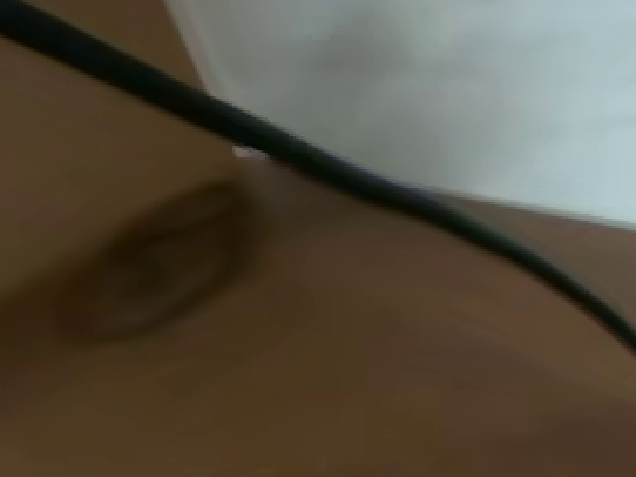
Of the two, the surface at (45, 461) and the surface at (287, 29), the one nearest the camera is the surface at (45, 461).
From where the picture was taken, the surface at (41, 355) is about 70.7 centimeters away.
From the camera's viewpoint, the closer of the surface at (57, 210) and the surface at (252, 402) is the surface at (252, 402).
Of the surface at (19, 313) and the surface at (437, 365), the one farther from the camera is the surface at (19, 313).
